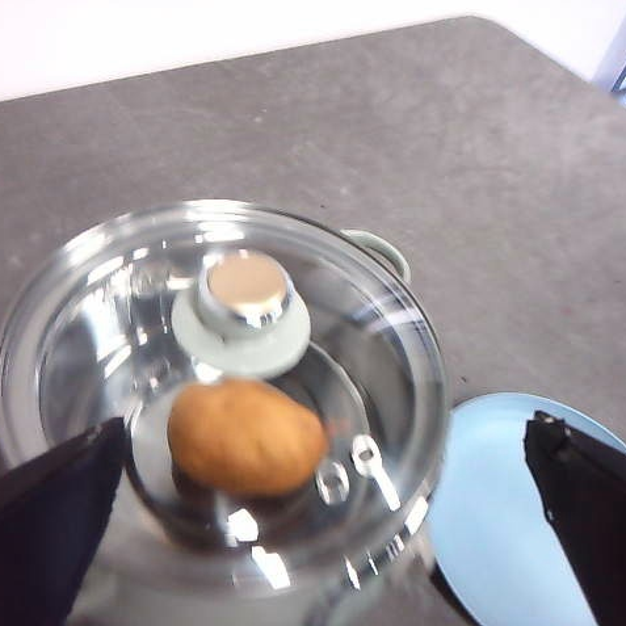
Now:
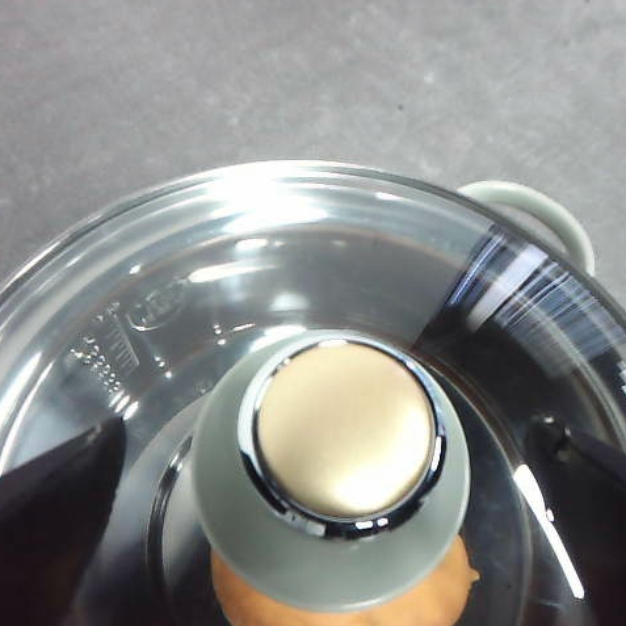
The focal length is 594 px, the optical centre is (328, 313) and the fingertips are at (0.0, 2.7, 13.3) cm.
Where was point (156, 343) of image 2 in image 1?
[140, 314]
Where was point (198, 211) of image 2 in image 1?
[180, 225]
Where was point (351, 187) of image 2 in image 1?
[271, 220]
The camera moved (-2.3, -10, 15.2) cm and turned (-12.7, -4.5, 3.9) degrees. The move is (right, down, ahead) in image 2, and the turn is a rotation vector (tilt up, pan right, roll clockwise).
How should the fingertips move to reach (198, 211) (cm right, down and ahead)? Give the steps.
Same point in image 1: (180, 225)
Lens distortion: small
Corrected for the turn = (180, 225) rotated by (12.7, 4.5, -3.9) degrees = (211, 96)
Shift in y = 96 - 211 = -115 px
Pixels from centre = 96 - 313 = -217 px
Depth = (focal length * move down - pixels from centre * move ahead) / shift = (594 * (-10) - (-217) * 15.2) / (-115) = (-5940 - (-3298.4)) / (-115) = -2641.6 / (-115) = 23.0 cm
Right of the camera = (x - centre x) * depth / focal length = (198 - 328) * 23.0 / 594 = -5.0 cm
Down from the camera = (y - centre y) * depth / focal length = (211 - 313) * 23.0 / 594 = -3.9 cm
Offset = (right, down, depth) - fingertips = (-5.0, -3.9, 23.0) - (0.0, 2.7, 13.3) = (-5.0, -6.6, 9.7) cm
Between the fingers? no
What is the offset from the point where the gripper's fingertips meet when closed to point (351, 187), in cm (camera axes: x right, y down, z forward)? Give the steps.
Same point in image 1: (271, 220)
Lens distortion: small
Corrected for the turn = (271, 220) rotated by (12.7, 4.5, -3.9) degrees = (305, 82)
Shift in y = 82 - 187 = -105 px
Pixels from centre = 82 - 313 = -231 px
Depth = (focal length * move down - pixels from centre * move ahead) / shift = (594 * (-10) - (-231) * 15.2) / (-105) = (-5940 - (-3511.2)) / (-105) = -2428.8 / (-105) = 23.1 cm
Right of the camera = (x - centre x) * depth / focal length = (351 - 328) * 23.1 / 594 = 0.9 cm
Down from the camera = (y - centre y) * depth / focal length = (187 - 313) * 23.1 / 594 = -4.9 cm
Offset = (right, down, depth) - fingertips = (0.9, -4.9, 23.1) - (0.0, 2.7, 13.3) = (0.9, -7.6, 9.8) cm
Between the fingers? no
